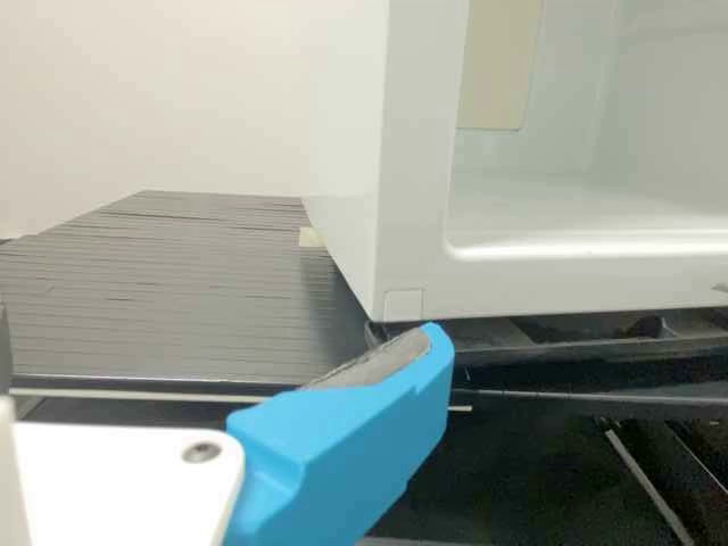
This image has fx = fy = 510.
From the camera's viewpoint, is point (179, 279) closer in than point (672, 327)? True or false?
false
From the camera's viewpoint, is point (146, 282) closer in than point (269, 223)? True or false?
true
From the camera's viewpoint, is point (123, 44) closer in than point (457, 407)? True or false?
false
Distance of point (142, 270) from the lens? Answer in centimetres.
43.8 cm
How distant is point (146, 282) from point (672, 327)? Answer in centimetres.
36.3 cm
